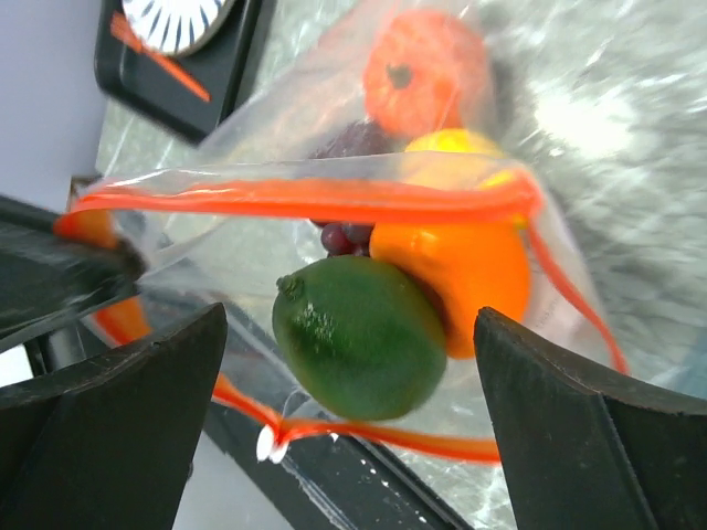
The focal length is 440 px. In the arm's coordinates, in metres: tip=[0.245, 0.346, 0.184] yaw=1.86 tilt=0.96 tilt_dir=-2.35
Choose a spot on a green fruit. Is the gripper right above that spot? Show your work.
Green fruit: pixel (359, 334)
Where the gripper would land: (377, 308)
Offset right in the picture ≈ -0.004 m
Offset up in the picture ≈ -0.008 m
Picture right, in the arm's axes = (cos(yaw), sin(yaw)) = (cos(1.86), sin(1.86)) = (-0.285, 0.958)
Picture up, in the arm's axes = (-sin(yaw), cos(yaw)) = (-0.958, -0.285)
Move = offset right × picture right + offset up × picture up = -0.004 × (-0.285, 0.958) + (-0.008) × (-0.958, -0.285) = (0.009, -0.002) m
Goal = tip + move = (0.245, 0.346) + (0.009, -0.002) = (0.254, 0.344) m
Distance to move = √(0.009² + (-0.002)²) = 0.009 m
Lined up (within 0.02 m)? 0.009 < 0.02, so yes
